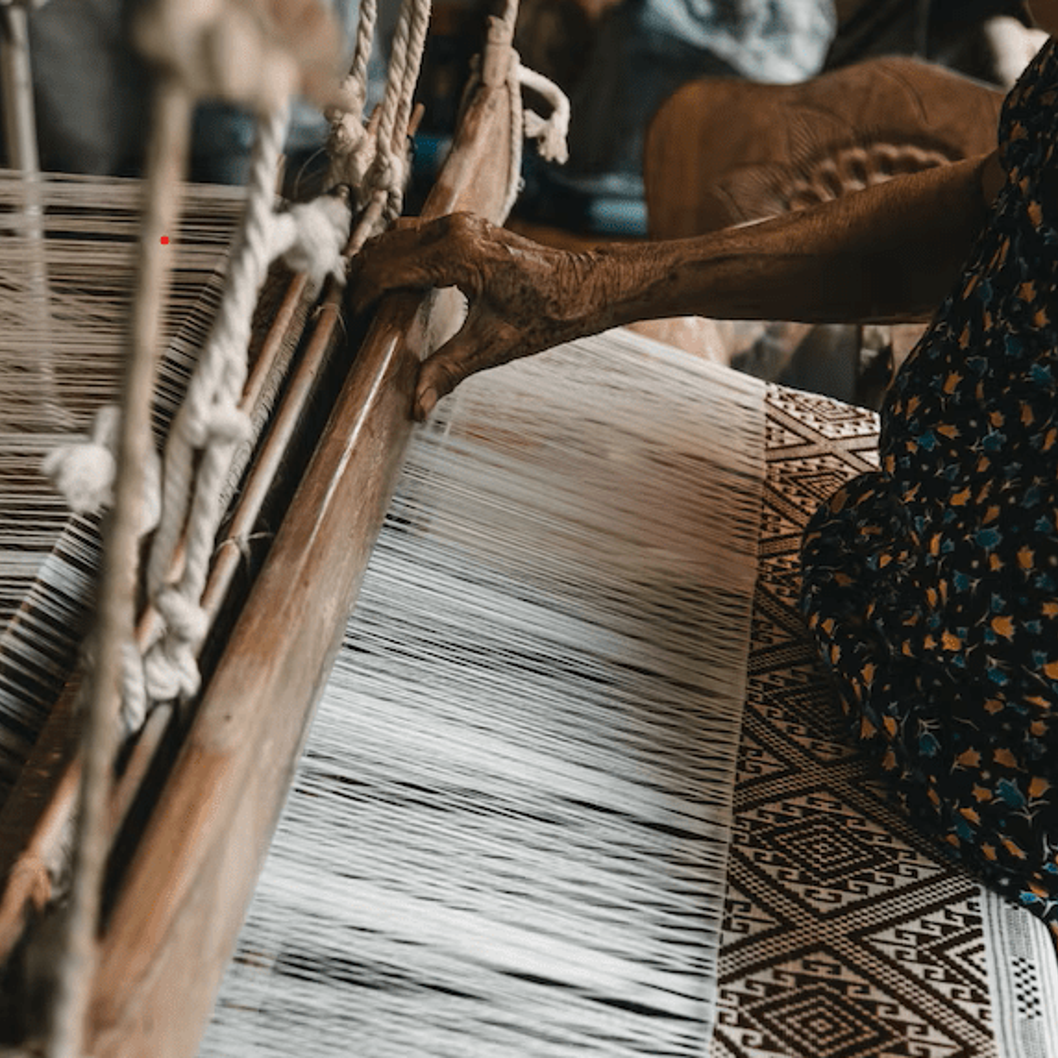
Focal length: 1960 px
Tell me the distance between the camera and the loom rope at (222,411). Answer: Approximately 109.6 cm.
